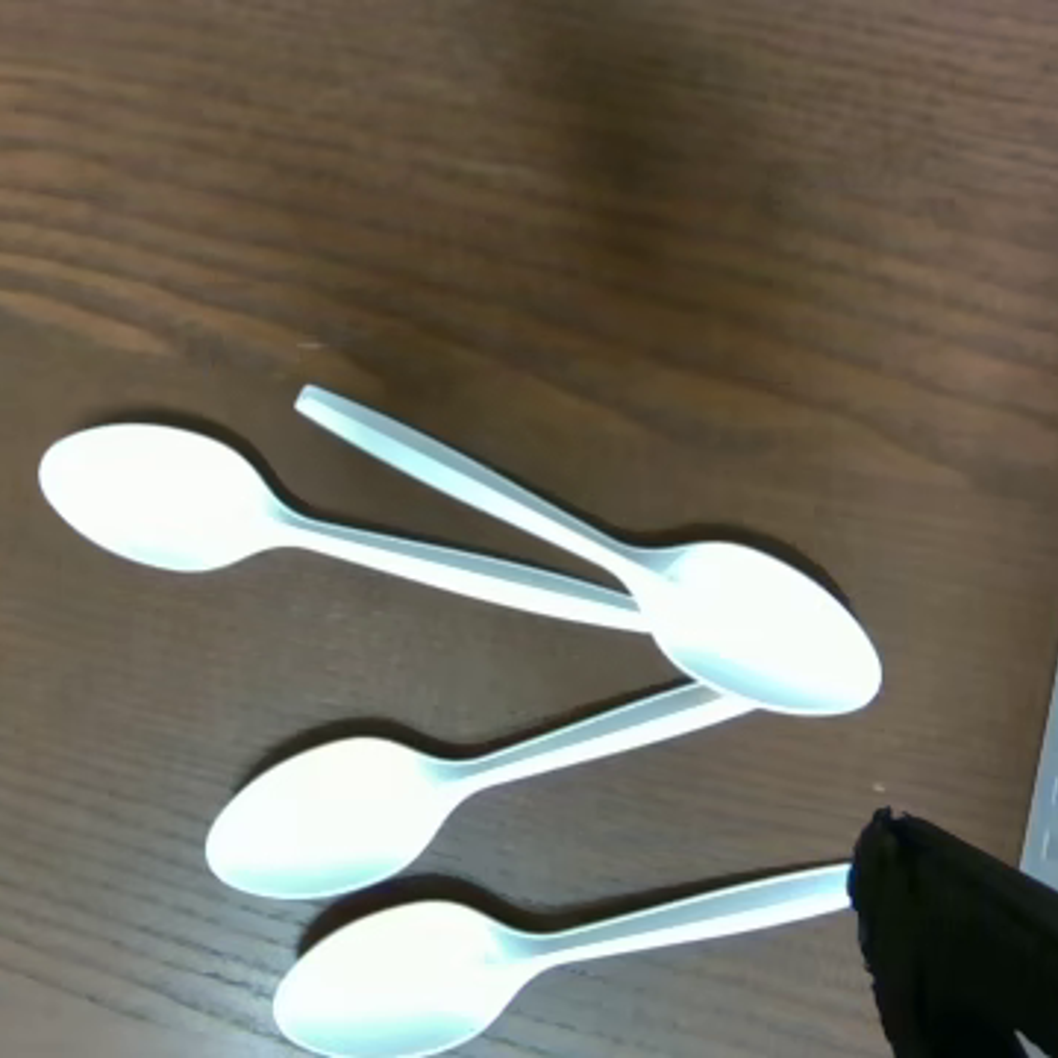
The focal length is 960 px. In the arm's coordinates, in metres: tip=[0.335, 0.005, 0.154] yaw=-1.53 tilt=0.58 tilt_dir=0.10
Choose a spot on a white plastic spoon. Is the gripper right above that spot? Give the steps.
White plastic spoon: at (145, 483)
Where the gripper would land: (417, 730)
Offset right in the image ≈ -0.074 m
Offset up in the image ≈ 0.065 m
Image right, in the arm's axes = (cos(yaw), sin(yaw)) = (cos(-1.53), sin(-1.53)) = (0.041, -0.999)
Image up, in the arm's axes = (-sin(yaw), cos(yaw)) = (0.999, 0.041)
Move = offset right × image right + offset up × image up = -0.074 × (0.041, -0.999) + 0.065 × (0.999, 0.041) = (0.062, 0.077) m
New position = tip + move = (0.335, 0.005) + (0.062, 0.077) = (0.397, 0.082) m
Distance to move = √(0.062² + 0.077²) = 0.099 m
Lined up (within 0.02 m)? 0.099 ≥ 0.02, so no
